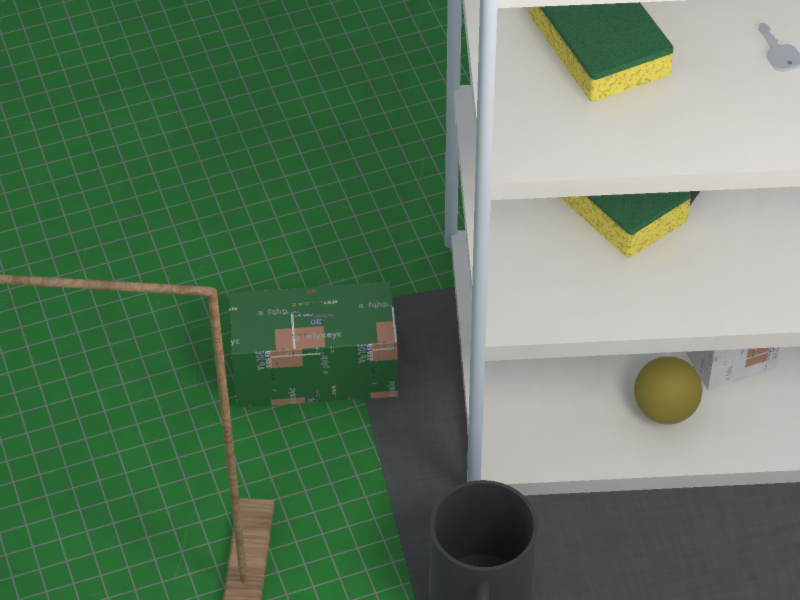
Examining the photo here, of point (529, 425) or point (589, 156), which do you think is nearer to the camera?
point (589, 156)

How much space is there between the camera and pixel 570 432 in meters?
1.95

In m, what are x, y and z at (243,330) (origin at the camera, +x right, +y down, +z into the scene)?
(-0.131, 0.025, 1.946)

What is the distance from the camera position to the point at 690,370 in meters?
1.93

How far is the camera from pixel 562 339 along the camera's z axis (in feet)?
5.83

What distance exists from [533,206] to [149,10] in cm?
60.1

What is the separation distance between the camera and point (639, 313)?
179.1 cm

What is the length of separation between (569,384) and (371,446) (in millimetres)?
177

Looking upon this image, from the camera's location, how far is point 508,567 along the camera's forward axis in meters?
1.77

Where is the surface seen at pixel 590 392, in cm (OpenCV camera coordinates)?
(16.1, 7.8, 197.6)

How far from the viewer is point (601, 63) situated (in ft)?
5.44

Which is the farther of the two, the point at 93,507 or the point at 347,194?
the point at 347,194

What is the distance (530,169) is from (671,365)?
0.35 metres

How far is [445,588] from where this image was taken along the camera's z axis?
5.920 ft

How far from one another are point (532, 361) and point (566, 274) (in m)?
0.20

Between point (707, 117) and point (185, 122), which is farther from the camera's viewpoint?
point (185, 122)

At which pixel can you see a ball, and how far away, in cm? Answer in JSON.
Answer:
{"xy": [668, 390], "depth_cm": 191.3}

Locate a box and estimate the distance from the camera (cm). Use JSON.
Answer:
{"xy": [313, 344], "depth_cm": 193.6}

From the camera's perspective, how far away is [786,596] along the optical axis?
1.87m
